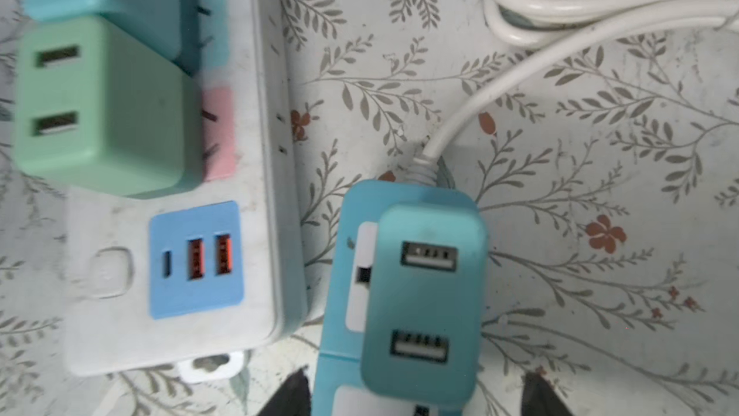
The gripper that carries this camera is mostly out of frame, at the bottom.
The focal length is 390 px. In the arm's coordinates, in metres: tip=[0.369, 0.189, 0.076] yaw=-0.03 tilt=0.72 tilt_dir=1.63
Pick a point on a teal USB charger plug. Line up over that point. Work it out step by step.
Teal USB charger plug: at (426, 273)
Spot straight below the gripper: (411, 395)
Offset right in the picture ≈ 0.004 m
Offset up in the picture ≈ 0.027 m
Picture right, in the arm's axes = (cos(yaw), sin(yaw)) = (cos(-0.03), sin(-0.03)) = (1.000, -0.030)
Picture up, in the arm's axes = (-sin(yaw), cos(yaw)) = (0.030, 1.000)
Move = offset right · picture right + offset up · picture up = 0.004 · (1.000, -0.030) + 0.027 · (0.030, 1.000) = (0.005, 0.027) m
Target = tip + move = (0.369, 0.189) + (0.005, 0.027) = (0.374, 0.216) m
Length of the move = √(0.005² + 0.027²) = 0.027 m
Already lined up (within 0.02 m)? 0.027 ≥ 0.02, so no
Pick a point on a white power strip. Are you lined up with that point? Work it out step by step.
White power strip: at (114, 334)
Spot straight below the gripper: (411, 395)
Offset right in the picture ≈ -0.105 m
Offset up in the picture ≈ 0.008 m
Picture right, in the arm's axes = (cos(yaw), sin(yaw)) = (cos(-0.03), sin(-0.03)) = (1.000, -0.030)
Picture up, in the arm's axes = (-sin(yaw), cos(yaw)) = (0.030, 1.000)
Move = offset right · picture right + offset up · picture up = -0.105 · (1.000, -0.030) + 0.008 · (0.030, 1.000) = (-0.105, 0.011) m
Target = tip + move = (0.369, 0.189) + (-0.105, 0.011) = (0.264, 0.200) m
Length of the move = √((-0.105)² + 0.011²) = 0.106 m
Lined up (within 0.02 m)? 0.106 ≥ 0.02, so no
